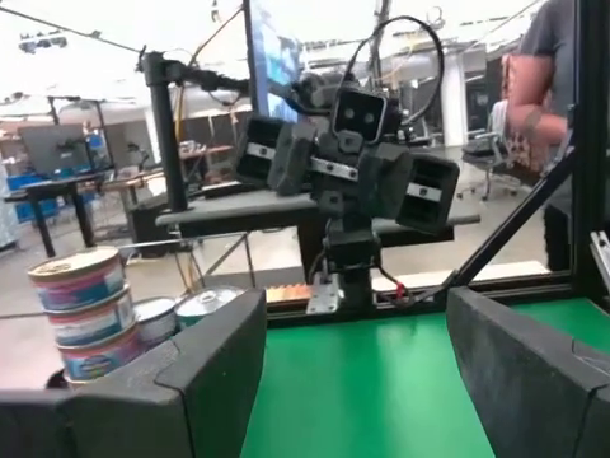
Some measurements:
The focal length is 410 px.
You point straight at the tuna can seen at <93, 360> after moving 24.7 cm to the left and 21.3 cm down.
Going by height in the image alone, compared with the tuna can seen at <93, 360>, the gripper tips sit higher.
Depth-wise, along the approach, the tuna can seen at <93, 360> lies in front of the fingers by 25.5 cm.
